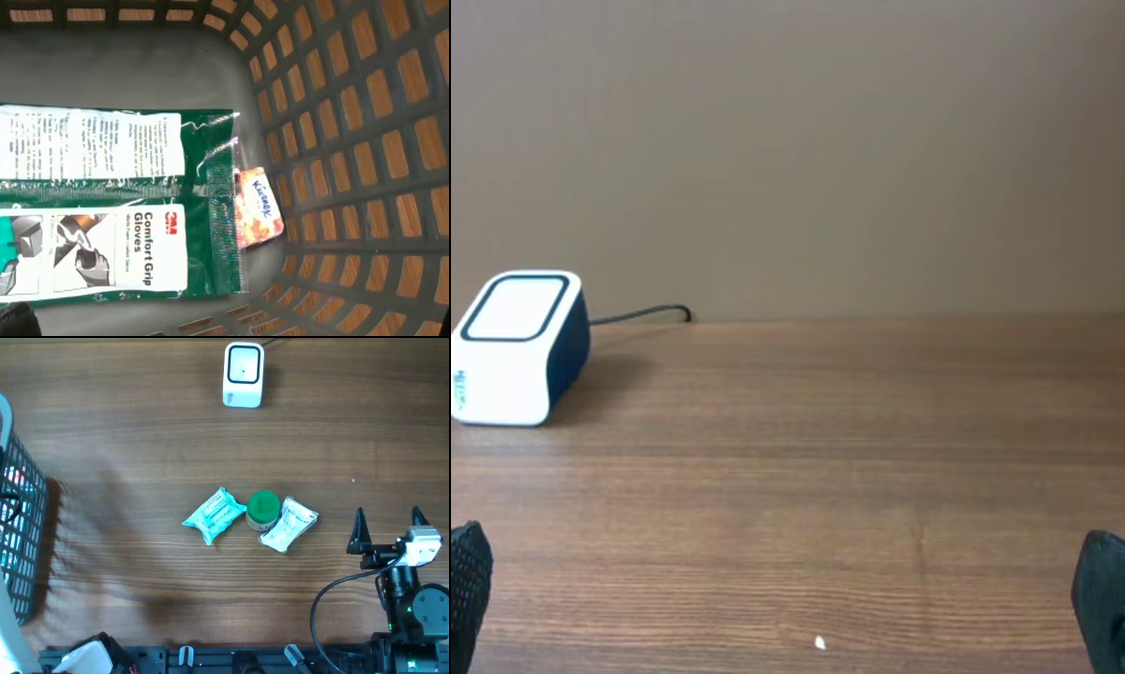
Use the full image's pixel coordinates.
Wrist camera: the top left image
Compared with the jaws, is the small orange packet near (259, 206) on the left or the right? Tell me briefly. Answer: Right, I think.
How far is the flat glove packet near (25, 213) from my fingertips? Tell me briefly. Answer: Around 21.3 cm to the flat glove packet near (25, 213).
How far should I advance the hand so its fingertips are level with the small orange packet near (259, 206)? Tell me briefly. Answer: 18.8 cm more.
